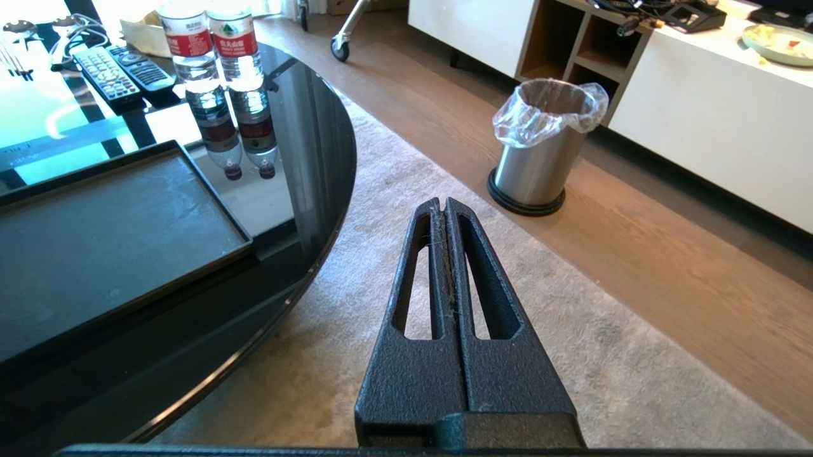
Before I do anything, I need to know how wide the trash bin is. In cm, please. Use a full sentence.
The trash bin measures 23.4 cm across.
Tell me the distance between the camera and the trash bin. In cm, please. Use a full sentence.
The camera is separated from the trash bin by 94.7 cm.
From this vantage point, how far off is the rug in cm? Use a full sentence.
Along the camera's viewing axis, the rug is 85.0 cm out.
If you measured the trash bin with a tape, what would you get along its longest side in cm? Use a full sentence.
Judging from the image, the trash bin is about 36.1 cm long.
